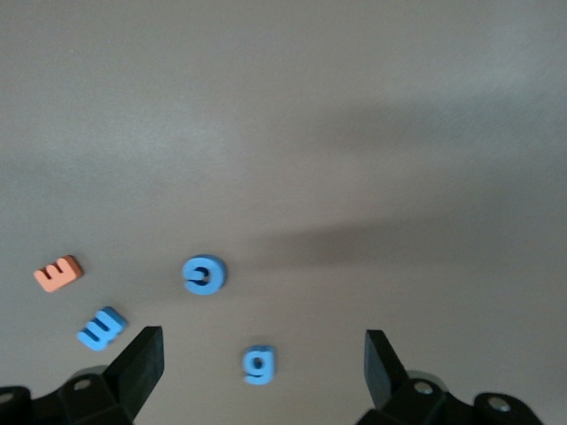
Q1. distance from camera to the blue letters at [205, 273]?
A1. Looking through the camera, the blue letters at [205, 273] is about 272 mm away.

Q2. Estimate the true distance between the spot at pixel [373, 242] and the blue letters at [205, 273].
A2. In the real scene, the spot at pixel [373, 242] and the blue letters at [205, 273] are separated by 134 mm, point to point.

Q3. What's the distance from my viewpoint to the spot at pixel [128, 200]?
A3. The range from the camera to the spot at pixel [128, 200] is 265 mm.

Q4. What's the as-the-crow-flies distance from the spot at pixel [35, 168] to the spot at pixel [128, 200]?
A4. The spot at pixel [35, 168] and the spot at pixel [128, 200] sit about 74 mm from each other.

